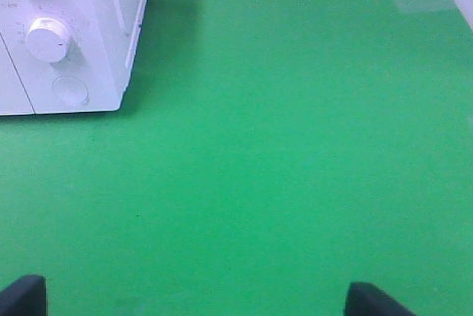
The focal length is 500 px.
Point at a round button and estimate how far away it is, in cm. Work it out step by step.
Location: (48, 39)
Edge pixels: (41, 60), (55, 19)
Size in pixels = √((55 - 41)² + (60 - 19)²) = 43 px
True size ≈ 3.8 cm
Distance from the camera = focal length · true size / size in pixels = 500 · 3.8 / 43 = 44.2 cm
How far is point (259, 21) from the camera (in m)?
0.64
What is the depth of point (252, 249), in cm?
42.3
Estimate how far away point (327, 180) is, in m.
0.46
